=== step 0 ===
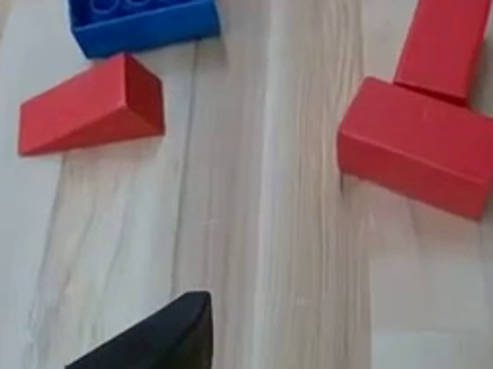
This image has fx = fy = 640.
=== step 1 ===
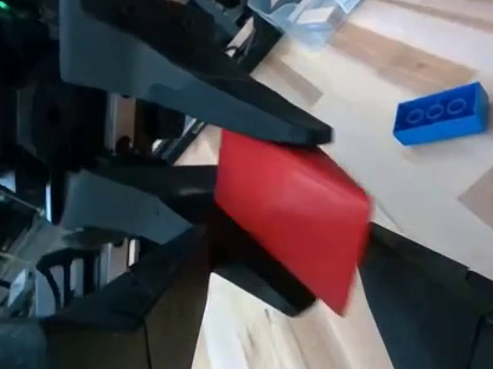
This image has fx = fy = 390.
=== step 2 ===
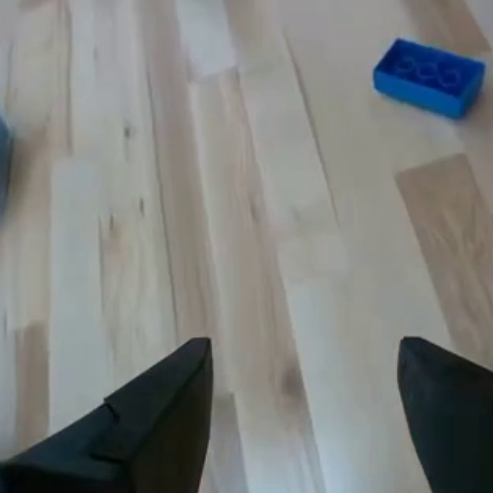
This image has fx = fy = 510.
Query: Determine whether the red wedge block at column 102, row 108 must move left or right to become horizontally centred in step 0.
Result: right
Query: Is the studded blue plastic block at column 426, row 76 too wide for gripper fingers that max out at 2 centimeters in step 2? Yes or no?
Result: Yes.
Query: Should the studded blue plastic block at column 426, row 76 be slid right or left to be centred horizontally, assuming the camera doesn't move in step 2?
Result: left
